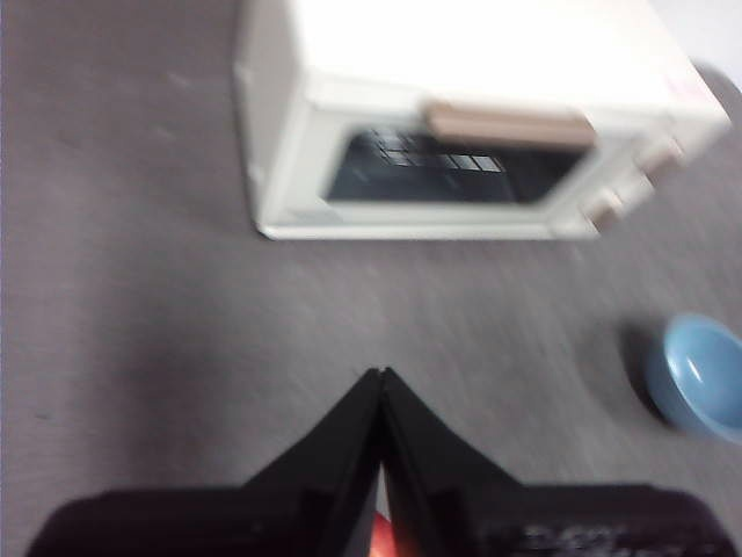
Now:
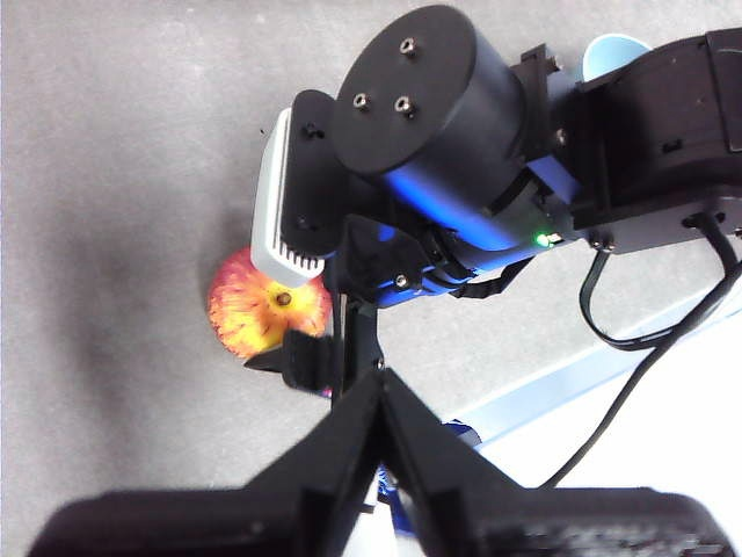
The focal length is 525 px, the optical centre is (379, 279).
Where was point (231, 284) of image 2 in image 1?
out of view
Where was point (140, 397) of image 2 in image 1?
out of view
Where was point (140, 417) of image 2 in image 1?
out of view
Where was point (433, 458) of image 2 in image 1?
on the gripper
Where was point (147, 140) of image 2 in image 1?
[252, 378]
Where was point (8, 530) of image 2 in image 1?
out of view
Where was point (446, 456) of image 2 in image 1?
on the gripper
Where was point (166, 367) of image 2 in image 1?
out of view
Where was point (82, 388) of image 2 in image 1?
out of view
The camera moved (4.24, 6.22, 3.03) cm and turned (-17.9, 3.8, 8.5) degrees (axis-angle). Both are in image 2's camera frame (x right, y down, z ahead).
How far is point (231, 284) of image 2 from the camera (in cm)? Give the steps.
In image 1: out of view, so can't triangulate
Depth ≈ 30.4 cm
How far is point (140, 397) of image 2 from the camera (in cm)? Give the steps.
In image 1: out of view, so can't triangulate
Depth ≈ 32.5 cm
